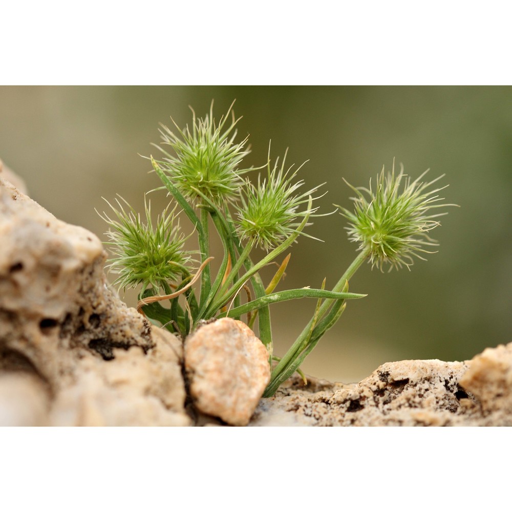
Q: Find the depth of the porous limestone rock near [227, 370]. Report lengths in centimetres.
A: The porous limestone rock near [227, 370] sits about 9.7 cm away.
Q: distance from the bristly flower head near [394, 218] to the thin stalk near [320, 314]? Report lengths in centimetres.
A: ~1.8 cm
Q: What depth would a depth sensor at the camera report for the point at [234, 395]? Report lengths in centimetres.
A: Looks like 9.7 cm.
Q: Tell me the distance from the viewpoint to the narrow green leaf near [288, 297]. Report lengths in centimetres.
A: Estimated at 11.1 cm.
Q: How far from the camera would you say the bristly flower head near [394, 218] is? Report lengths in centimetres.
A: The depth is 11.1 cm.
Q: What's the camera's distance to the thin stalk near [320, 314]? Report lengths in centimetres.
A: Around 11.4 cm.
